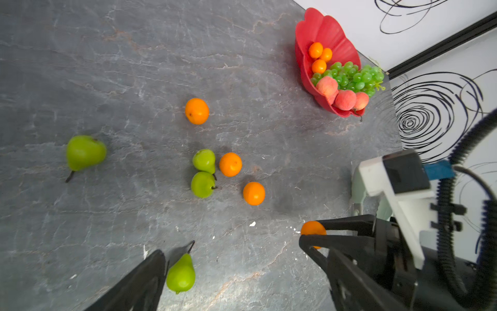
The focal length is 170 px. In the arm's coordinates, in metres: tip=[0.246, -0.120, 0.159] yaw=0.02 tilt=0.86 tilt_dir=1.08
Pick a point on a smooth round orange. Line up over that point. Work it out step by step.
Smooth round orange: pixel (197, 108)
Going straight down, the gripper lands at: (185, 228)
Error right in the picture ~ -0.002 m
Error up in the picture ~ 0.145 m
Picture right, in the arm's axes = (cos(yaw), sin(yaw)) = (cos(0.02), sin(0.02)) = (1.000, 0.020)
Picture up, in the arm's axes = (-sin(yaw), cos(yaw)) = (-0.020, 1.000)
Move = error right * picture right + error up * picture up = -0.002 * (1.000, 0.020) + 0.145 * (-0.020, 1.000) = (-0.005, 0.145) m
New position = tip + move = (0.246, -0.120) + (-0.005, 0.145) = (0.241, 0.025) m
Distance to move = sqrt((-0.005)**2 + 0.145**2) = 0.145 m
Lined up to begin with (within 0.02 m)? 0.145 >= 0.02, so no
